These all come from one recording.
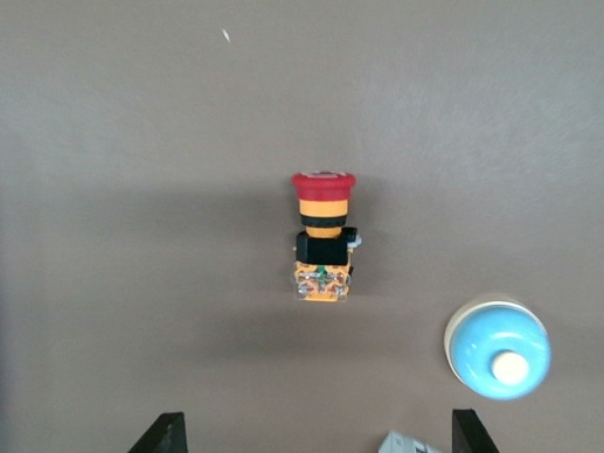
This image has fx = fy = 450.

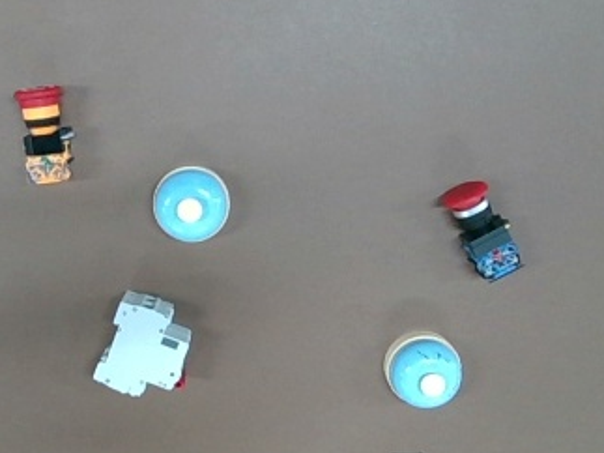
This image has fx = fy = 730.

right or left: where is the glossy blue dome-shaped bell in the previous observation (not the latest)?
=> right
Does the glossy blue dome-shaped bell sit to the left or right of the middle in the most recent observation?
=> left
